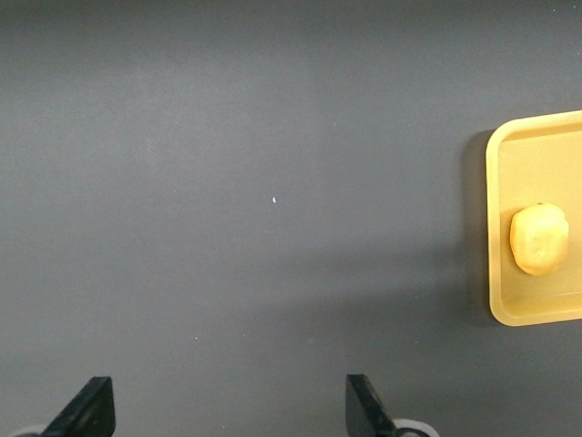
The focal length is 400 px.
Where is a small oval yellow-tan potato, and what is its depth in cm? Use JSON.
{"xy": [539, 226], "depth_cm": 47.7}
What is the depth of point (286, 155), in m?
0.507
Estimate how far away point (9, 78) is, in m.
0.492
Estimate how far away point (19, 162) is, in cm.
51.2
